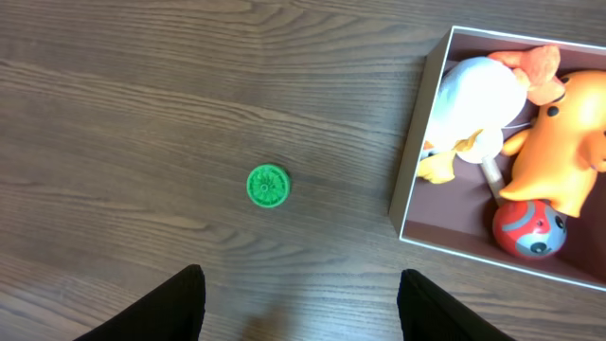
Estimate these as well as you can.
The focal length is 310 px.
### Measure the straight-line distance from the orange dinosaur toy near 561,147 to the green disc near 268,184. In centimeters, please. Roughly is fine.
29 centimeters

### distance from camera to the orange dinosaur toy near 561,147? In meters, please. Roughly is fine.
0.28 meters

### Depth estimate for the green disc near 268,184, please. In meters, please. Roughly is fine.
0.36 meters

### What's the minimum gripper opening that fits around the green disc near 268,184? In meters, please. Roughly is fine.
0.05 meters

